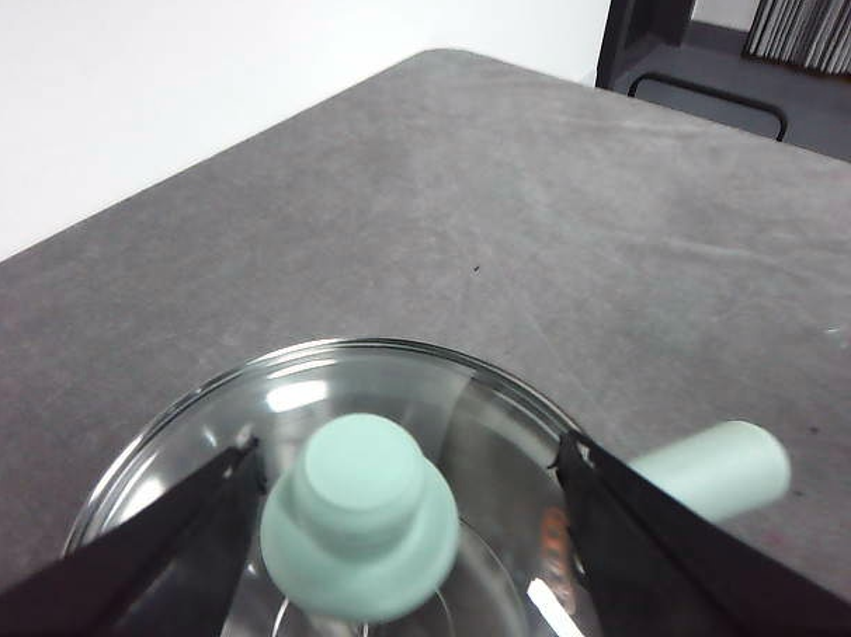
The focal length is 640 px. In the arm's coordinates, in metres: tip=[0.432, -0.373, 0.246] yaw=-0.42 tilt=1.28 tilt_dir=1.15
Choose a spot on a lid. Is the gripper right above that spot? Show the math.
Lid: at (487, 430)
Spot straight below the gripper: (422, 575)
Gap right in the picture ≈ 0.023 m
Gap up in the picture ≈ 0.062 m
Picture right, in the arm's axes = (cos(yaw), sin(yaw)) = (cos(-0.42), sin(-0.42)) = (0.913, -0.408)
Picture up, in the arm's axes = (-sin(yaw), cos(yaw)) = (0.408, 0.913)
Move = gap right · picture right + gap up · picture up = 0.023 · (0.913, -0.408) + 0.062 · (0.408, 0.913) = (0.046, 0.047) m
New position = tip + move = (0.432, -0.373) + (0.046, 0.047) = (0.478, -0.326) m
Length of the move = √(0.046² + 0.047²) = 0.066 m
Lined up (within 0.02 m)? 0.066 ≥ 0.02, so no
